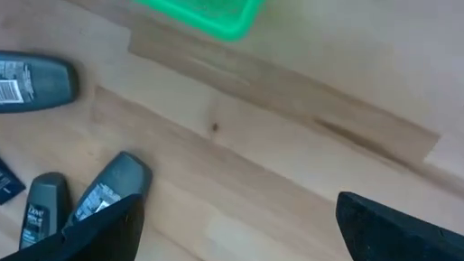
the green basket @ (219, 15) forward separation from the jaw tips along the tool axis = 39 millimetres
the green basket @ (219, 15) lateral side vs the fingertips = Left
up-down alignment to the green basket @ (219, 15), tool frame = 69 millimetres up
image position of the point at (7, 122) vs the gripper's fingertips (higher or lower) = Higher
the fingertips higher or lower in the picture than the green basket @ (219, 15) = Lower
